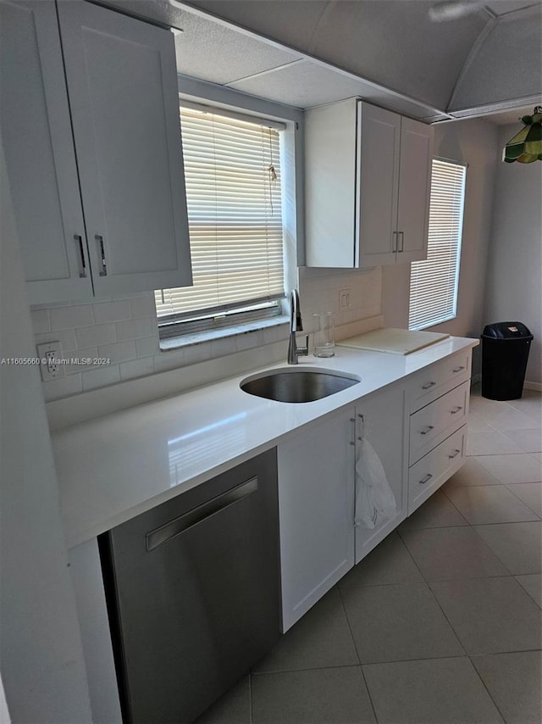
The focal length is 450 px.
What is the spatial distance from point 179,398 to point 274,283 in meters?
0.97

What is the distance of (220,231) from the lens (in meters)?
2.23

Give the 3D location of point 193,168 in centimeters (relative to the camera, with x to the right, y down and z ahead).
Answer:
(-35, -88, 206)

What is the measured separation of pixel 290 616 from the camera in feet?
5.69

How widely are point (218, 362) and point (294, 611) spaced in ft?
3.61

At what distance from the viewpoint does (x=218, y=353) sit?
7.20 feet

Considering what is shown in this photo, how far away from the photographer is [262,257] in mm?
2488

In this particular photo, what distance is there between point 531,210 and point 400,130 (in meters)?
2.58

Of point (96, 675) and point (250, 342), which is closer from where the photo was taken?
point (96, 675)

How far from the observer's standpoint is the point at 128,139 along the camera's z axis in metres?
1.39

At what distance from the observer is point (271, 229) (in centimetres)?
251

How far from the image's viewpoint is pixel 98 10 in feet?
4.18

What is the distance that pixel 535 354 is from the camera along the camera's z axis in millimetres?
4621

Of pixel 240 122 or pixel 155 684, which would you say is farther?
pixel 240 122

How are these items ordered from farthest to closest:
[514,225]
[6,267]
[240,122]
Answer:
[514,225] → [240,122] → [6,267]

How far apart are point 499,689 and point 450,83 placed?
2829mm

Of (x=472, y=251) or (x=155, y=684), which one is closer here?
(x=155, y=684)

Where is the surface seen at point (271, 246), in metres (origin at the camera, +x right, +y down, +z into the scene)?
(0.00, -0.65, 2.53)

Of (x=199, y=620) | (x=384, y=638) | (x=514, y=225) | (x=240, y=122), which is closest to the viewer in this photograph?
(x=199, y=620)

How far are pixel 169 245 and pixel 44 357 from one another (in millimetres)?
595

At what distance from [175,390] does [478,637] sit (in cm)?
160

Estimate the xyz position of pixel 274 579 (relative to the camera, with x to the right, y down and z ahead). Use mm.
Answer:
(14, 782, 1633)

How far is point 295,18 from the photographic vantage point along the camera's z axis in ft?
5.19
